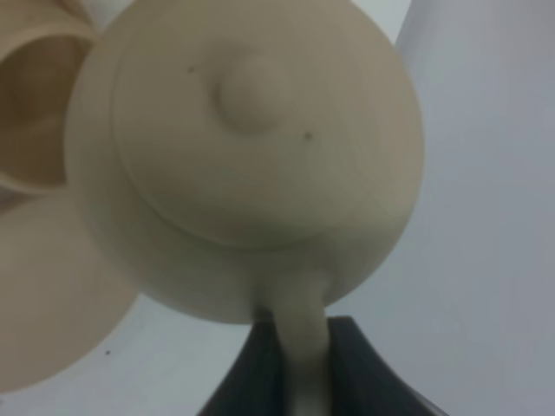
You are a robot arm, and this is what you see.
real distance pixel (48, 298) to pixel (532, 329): 38.3 cm
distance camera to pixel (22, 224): 22.6 cm
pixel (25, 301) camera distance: 25.0 cm
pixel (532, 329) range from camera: 45.2 cm
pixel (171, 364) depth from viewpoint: 35.0 cm
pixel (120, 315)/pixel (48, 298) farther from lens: pixel (120, 315)
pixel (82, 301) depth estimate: 27.8 cm
